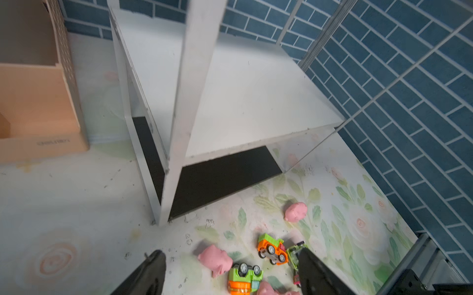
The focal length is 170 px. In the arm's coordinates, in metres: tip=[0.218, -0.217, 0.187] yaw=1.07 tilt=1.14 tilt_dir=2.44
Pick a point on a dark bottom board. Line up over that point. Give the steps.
Dark bottom board: pixel (197, 191)
Where the gripper would land: (179, 272)
Gap right in the picture ≈ 0.010 m
Gap up in the picture ≈ 0.109 m
Picture right, in the arm's axes = (cos(yaw), sin(yaw)) = (cos(1.07), sin(1.07)) = (0.480, 0.877)
Picture up, in the arm's axes = (-sin(yaw), cos(yaw)) = (-0.877, 0.480)
Move = gap right × picture right + gap up × picture up = 0.010 × (0.480, 0.877) + 0.109 × (-0.877, 0.480) = (-0.091, 0.061) m
Target = tip + move = (0.218, -0.217) + (-0.091, 0.061) = (0.127, -0.156) m
Length of the move = √((-0.091)² + 0.061²) = 0.110 m
Lined up before the move (within 0.02 m)? 0.110 ≥ 0.02, so no
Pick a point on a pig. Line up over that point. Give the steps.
Pig: pixel (214, 258)
Where the gripper would land: (179, 272)
Gap right in the picture ≈ 0.043 m
Gap up in the picture ≈ 0.015 m
Picture right, in the arm's axes = (cos(yaw), sin(yaw)) = (cos(1.07), sin(1.07)) = (0.480, 0.877)
Picture up, in the arm's axes = (-sin(yaw), cos(yaw)) = (-0.877, 0.480)
Move = gap right × picture right + gap up × picture up = 0.043 × (0.480, 0.877) + 0.015 × (-0.877, 0.480) = (0.007, 0.045) m
Target = tip + move = (0.218, -0.217) + (0.007, 0.045) = (0.225, -0.172) m
Length of the move = √(0.007² + 0.045²) = 0.046 m
Lined up before the move (within 0.02 m)? 0.046 ≥ 0.02, so no
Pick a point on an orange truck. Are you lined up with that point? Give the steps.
Orange truck: pixel (271, 249)
Where the gripper would land: (179, 272)
Gap right in the picture ≈ 0.136 m
Gap up in the picture ≈ 0.030 m
Picture right, in the arm's axes = (cos(yaw), sin(yaw)) = (cos(1.07), sin(1.07)) = (0.480, 0.877)
Picture up, in the arm's axes = (-sin(yaw), cos(yaw)) = (-0.877, 0.480)
Move = gap right × picture right + gap up × picture up = 0.136 × (0.480, 0.877) + 0.030 × (-0.877, 0.480) = (0.039, 0.134) m
Target = tip + move = (0.218, -0.217) + (0.039, 0.134) = (0.257, -0.083) m
Length of the move = √(0.039² + 0.134²) = 0.140 m
Lined up (within 0.02 m)? 0.140 ≥ 0.02, so no
